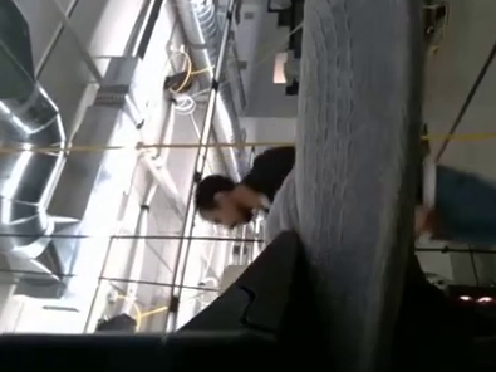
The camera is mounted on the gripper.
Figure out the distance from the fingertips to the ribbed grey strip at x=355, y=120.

0.048 m

